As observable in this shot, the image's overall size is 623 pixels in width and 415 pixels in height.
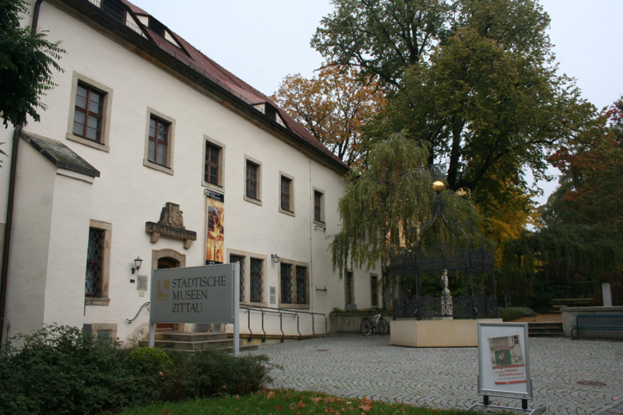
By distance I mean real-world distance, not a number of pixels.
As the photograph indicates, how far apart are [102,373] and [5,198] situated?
5.64 meters

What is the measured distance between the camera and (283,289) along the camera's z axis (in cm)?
1906

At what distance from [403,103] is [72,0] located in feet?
47.1

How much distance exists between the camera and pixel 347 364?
10.3m

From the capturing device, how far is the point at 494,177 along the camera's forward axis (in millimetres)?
24016

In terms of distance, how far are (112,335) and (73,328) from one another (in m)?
5.09

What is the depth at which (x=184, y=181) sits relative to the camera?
14578 millimetres

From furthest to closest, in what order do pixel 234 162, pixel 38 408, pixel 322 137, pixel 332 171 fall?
pixel 322 137
pixel 332 171
pixel 234 162
pixel 38 408

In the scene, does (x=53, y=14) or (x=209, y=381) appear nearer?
(x=209, y=381)

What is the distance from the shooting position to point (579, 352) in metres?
11.7

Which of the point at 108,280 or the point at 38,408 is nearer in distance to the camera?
the point at 38,408

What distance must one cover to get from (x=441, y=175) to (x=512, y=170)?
685 centimetres

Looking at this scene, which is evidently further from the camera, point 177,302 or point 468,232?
point 468,232

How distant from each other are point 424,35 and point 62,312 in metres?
22.5

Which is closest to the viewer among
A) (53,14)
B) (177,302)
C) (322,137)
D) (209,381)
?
(209,381)

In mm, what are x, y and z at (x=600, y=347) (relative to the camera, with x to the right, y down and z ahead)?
(7157, 3477, 12688)

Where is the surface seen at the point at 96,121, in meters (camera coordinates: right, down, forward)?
(-5.20, -2.10, 12.41)

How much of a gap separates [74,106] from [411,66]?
15234 millimetres

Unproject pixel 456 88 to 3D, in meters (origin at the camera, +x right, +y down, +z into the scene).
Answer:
(6.03, -4.95, 21.25)

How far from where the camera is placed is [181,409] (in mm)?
5668

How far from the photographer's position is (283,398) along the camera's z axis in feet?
20.7

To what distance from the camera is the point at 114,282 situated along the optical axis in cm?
1184

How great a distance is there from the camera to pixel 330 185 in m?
24.0
